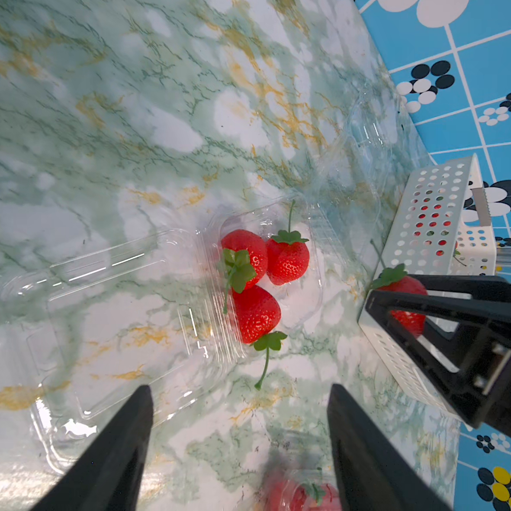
> Which is closer to the manipulator's fingertips, the white basket located at x=441, y=183 or the strawberry located at x=288, y=255?
The strawberry.
> What's the camera depth reading for the three-berry container located at x=121, y=319?
17.5 centimetres.
> lateral delta fingertips to the three-berry container located at x=121, y=319
6.8 centimetres left.
